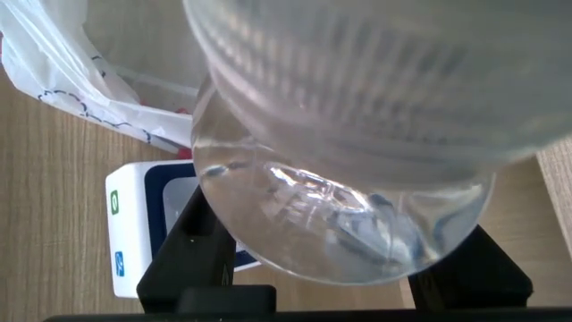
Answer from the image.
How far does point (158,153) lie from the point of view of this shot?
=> Around 0.278 m.
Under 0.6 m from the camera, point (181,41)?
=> Yes.
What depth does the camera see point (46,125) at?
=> The depth is 0.228 m.
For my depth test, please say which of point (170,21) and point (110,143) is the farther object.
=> Point (170,21) lies farther out.
